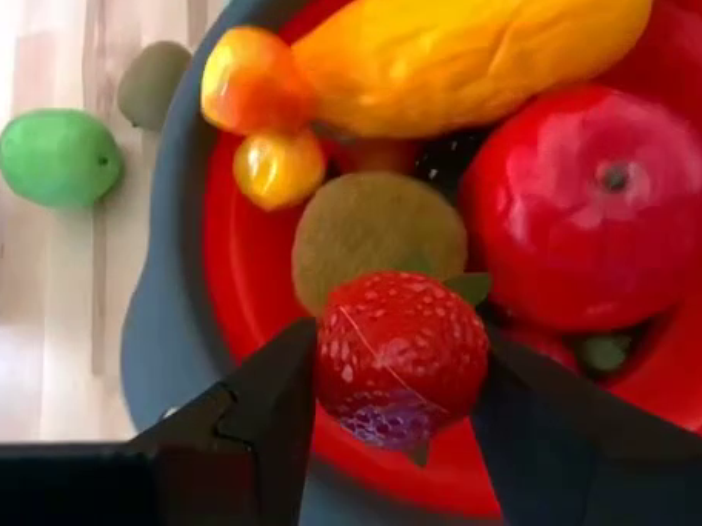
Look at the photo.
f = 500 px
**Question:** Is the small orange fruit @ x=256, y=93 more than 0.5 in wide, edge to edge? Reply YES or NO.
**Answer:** YES

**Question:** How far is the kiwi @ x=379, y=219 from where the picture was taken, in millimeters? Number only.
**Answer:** 142

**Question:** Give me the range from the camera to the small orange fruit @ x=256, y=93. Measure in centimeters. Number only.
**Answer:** 14.0

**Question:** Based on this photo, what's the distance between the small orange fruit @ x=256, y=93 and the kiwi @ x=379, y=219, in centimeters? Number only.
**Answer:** 5.0

